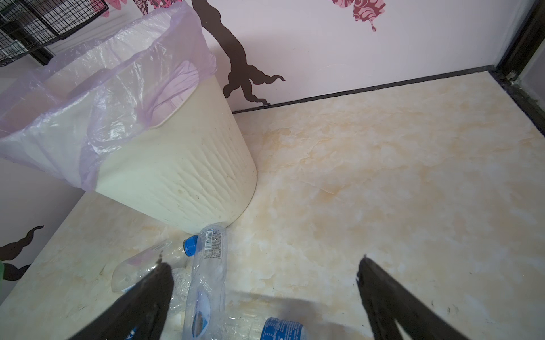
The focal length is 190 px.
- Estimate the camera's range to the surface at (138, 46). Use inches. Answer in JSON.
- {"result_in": 14}
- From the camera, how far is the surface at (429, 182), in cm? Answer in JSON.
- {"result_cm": 31}
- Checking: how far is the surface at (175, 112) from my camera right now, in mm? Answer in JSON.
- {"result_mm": 213}
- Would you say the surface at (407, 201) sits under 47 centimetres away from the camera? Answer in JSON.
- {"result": true}
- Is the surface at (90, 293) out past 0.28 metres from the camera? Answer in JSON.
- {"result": true}
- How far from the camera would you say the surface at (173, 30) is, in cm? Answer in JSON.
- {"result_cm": 19}
